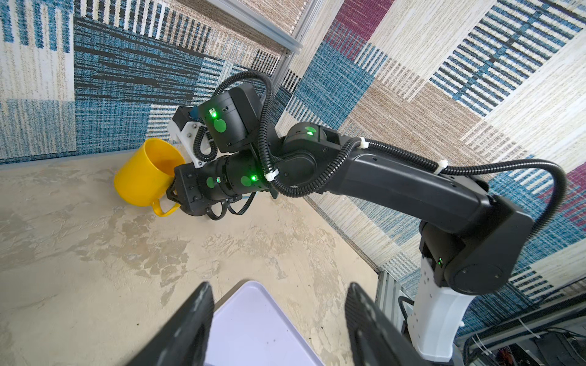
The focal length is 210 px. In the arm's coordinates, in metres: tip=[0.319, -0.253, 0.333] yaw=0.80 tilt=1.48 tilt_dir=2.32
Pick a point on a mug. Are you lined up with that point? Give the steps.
Mug: pixel (142, 177)
Spot straight below the gripper: below the image
Offset right in the image ≈ -0.158 m
Offset up in the image ≈ 0.220 m
Image right, in the arm's axes = (cos(yaw), sin(yaw)) = (cos(0.80), sin(0.80)) = (0.697, 0.717)
Image up, in the arm's axes = (-sin(yaw), cos(yaw)) = (-0.717, 0.697)
Move = offset right × image right + offset up × image up = -0.158 × (0.697, 0.717) + 0.220 × (-0.717, 0.697) = (-0.268, 0.040) m
New position = tip + move = (0.319, -0.253) + (-0.268, 0.040) = (0.051, -0.213) m
Length of the move = √((-0.268)² + 0.040²) = 0.271 m
Lined up (within 0.02 m)? 0.271 ≥ 0.02, so no
